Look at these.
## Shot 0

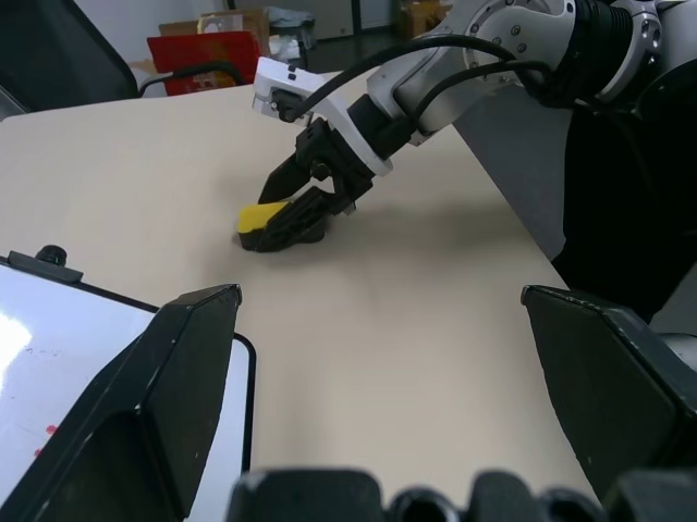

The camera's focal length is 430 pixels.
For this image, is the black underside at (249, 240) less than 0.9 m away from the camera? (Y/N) Y
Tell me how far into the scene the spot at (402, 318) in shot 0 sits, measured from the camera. Depth: 0.292 m.
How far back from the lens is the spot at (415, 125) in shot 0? It's about 0.300 m away.
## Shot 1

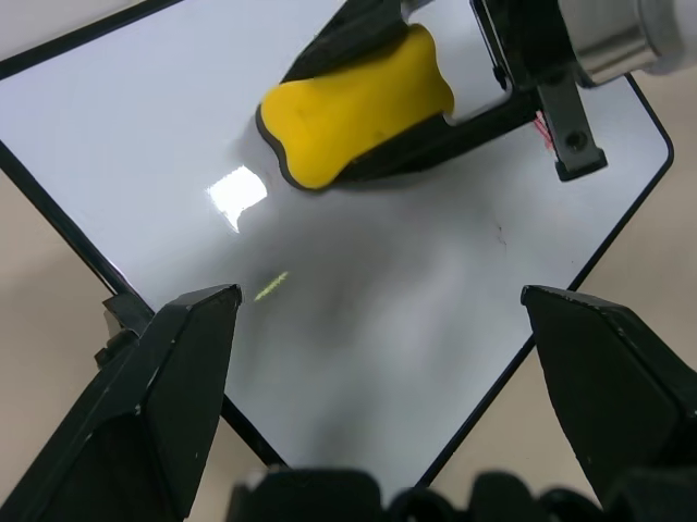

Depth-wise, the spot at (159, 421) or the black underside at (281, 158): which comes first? Closer: the spot at (159, 421)
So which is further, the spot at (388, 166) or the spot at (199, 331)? the spot at (388, 166)
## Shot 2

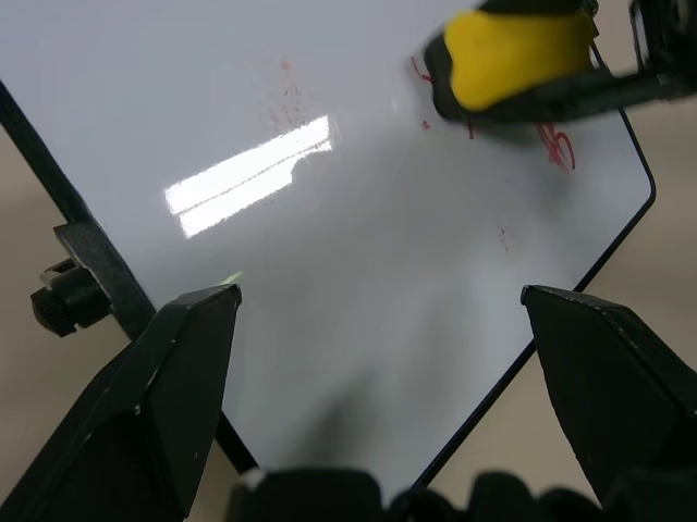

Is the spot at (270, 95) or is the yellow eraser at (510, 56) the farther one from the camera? The yellow eraser at (510, 56) is further away.
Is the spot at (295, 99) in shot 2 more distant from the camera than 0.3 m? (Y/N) N
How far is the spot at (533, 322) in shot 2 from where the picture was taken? Around 0.104 m.
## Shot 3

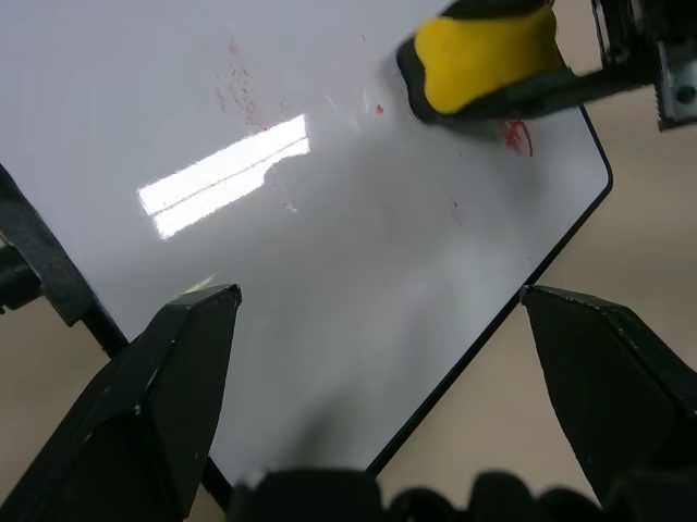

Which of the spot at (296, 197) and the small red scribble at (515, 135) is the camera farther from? The small red scribble at (515, 135) is further away.
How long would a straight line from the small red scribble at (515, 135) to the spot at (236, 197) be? Approximately 0.144 m.
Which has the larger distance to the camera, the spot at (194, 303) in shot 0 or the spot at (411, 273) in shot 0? The spot at (411, 273) in shot 0, I'd say.
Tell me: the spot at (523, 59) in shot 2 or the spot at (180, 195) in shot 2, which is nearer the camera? Pretty sure it's the spot at (180, 195) in shot 2.
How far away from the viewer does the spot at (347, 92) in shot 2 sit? It's about 0.152 m away.
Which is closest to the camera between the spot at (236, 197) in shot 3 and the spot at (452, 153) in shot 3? The spot at (236, 197) in shot 3 is the nearer one.
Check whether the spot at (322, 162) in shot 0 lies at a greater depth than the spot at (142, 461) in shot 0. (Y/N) Y
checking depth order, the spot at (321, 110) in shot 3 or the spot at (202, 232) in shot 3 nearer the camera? The spot at (202, 232) in shot 3 is nearer.
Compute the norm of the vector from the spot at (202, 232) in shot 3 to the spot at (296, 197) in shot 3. 0.035 m
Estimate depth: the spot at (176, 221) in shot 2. Roughly 0.117 m.
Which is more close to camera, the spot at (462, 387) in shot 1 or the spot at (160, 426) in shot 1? The spot at (160, 426) in shot 1, by the look of it.
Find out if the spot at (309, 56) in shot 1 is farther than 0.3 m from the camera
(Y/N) N
